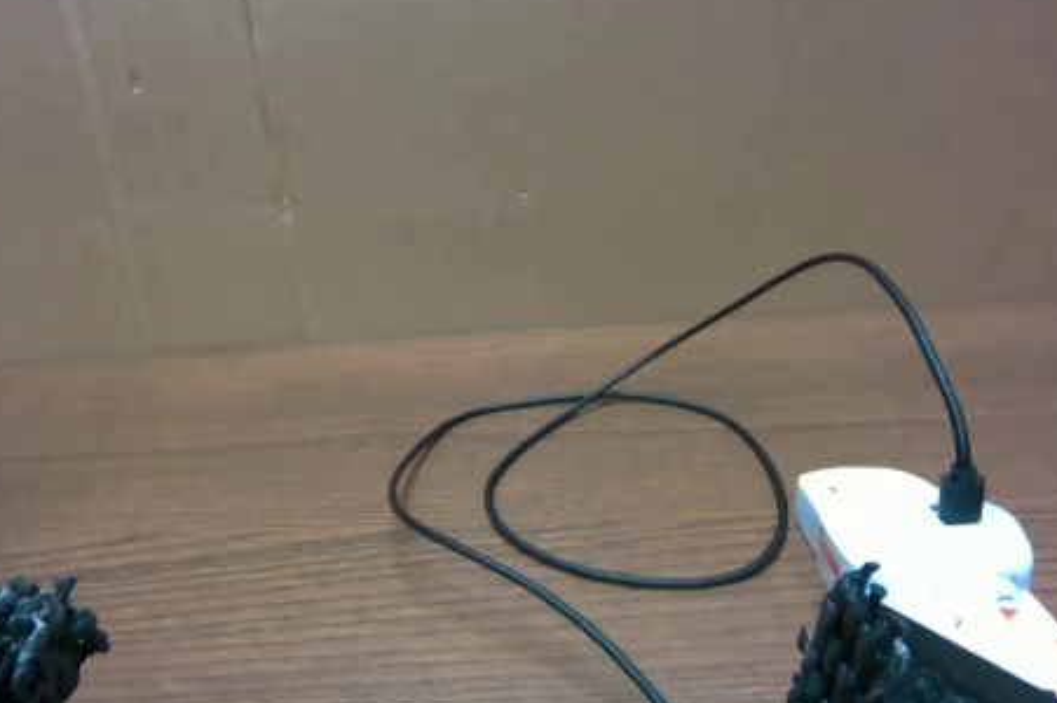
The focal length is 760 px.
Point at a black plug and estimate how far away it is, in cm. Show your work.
Position in the image: (959, 504)
Opposite edges: (960, 462), (960, 523)
Size in the image = 523 − 462 = 61 px
True size ≈ 2.4 cm
Distance from the camera = focal length × true size ÷ size in the image = 760 × 2.4 ÷ 61 = 29.9 cm
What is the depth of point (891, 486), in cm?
35.0
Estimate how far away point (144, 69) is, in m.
0.57
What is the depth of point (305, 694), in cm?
31.7
